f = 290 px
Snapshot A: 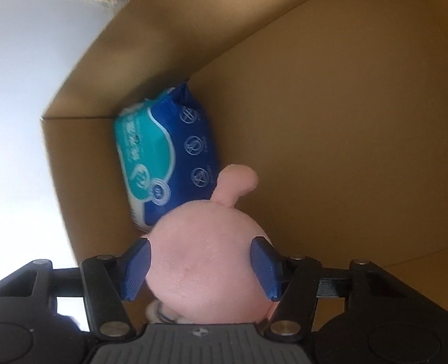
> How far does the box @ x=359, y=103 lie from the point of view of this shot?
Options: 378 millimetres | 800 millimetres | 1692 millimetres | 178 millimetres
178 millimetres
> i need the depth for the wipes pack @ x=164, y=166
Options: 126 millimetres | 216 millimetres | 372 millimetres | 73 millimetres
216 millimetres
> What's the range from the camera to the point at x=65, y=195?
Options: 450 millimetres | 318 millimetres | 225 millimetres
225 millimetres
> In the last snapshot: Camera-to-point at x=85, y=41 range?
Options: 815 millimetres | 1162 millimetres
815 millimetres
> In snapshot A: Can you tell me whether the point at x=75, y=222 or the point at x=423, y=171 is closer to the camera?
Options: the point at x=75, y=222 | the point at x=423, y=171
the point at x=423, y=171
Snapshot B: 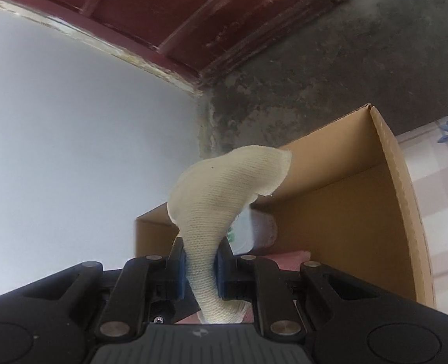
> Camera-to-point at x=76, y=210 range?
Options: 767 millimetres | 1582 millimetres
767 millimetres
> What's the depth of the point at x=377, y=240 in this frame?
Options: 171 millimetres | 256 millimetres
256 millimetres
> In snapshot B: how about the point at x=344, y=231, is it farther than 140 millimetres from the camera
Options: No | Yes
Yes
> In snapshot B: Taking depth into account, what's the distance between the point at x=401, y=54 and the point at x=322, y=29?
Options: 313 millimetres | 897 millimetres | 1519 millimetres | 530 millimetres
313 millimetres
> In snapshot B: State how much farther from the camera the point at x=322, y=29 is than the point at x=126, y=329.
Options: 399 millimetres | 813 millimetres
813 millimetres
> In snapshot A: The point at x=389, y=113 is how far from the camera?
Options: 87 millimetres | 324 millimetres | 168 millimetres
168 millimetres
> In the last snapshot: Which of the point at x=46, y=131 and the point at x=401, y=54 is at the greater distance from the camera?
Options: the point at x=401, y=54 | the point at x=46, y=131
the point at x=46, y=131
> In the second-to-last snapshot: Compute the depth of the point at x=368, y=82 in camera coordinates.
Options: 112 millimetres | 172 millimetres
172 millimetres
